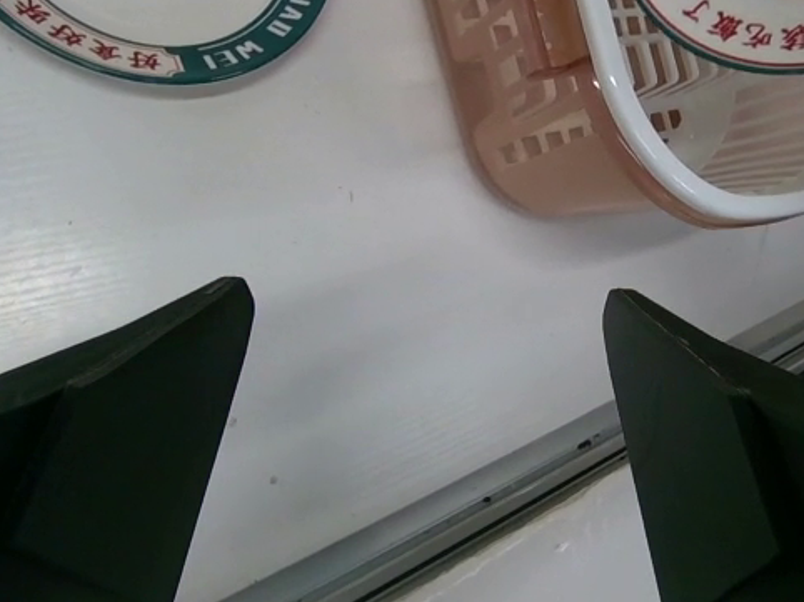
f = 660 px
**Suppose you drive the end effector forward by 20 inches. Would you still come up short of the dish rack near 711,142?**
no

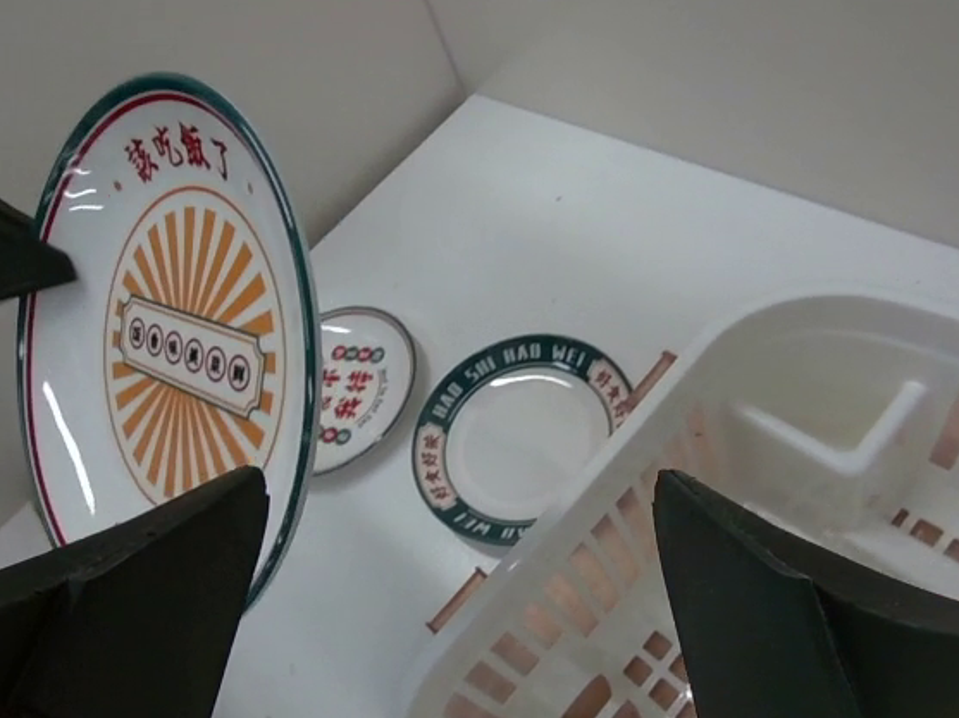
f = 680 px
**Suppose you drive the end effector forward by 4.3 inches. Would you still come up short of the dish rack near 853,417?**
yes

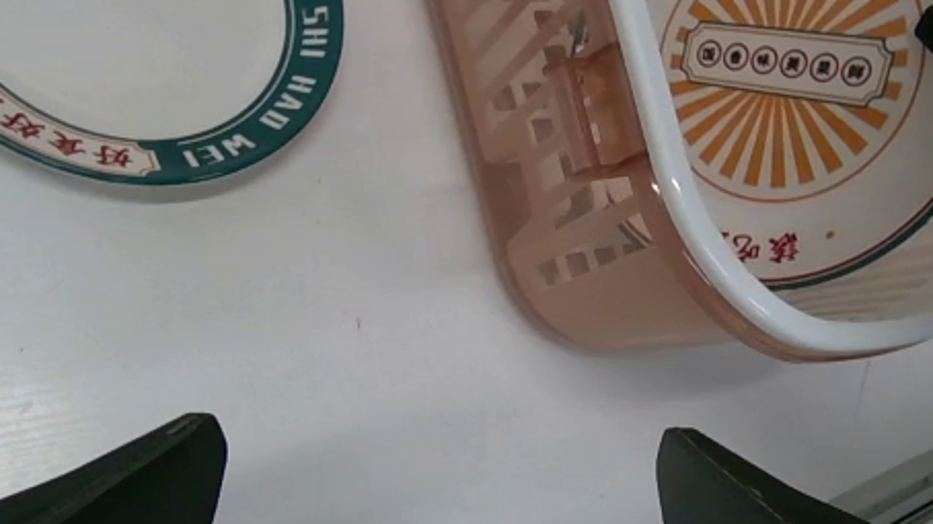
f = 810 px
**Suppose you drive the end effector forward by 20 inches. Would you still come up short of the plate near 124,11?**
no

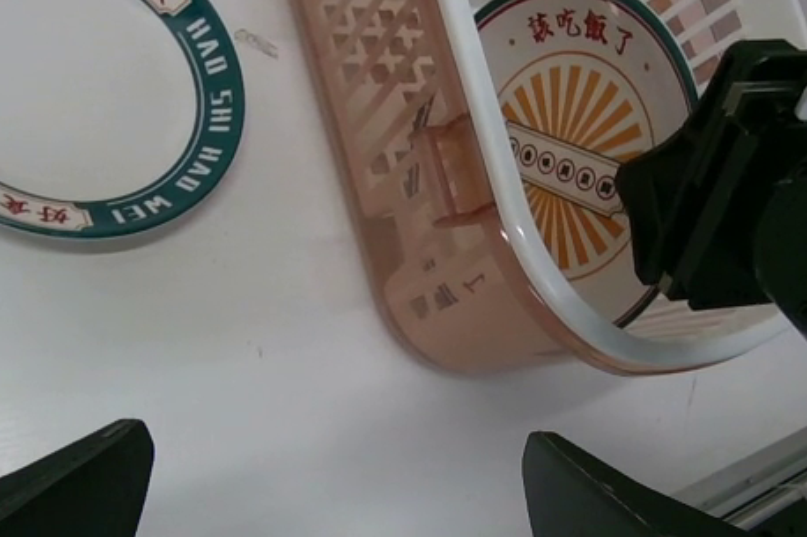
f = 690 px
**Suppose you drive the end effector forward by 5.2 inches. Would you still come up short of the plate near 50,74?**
yes

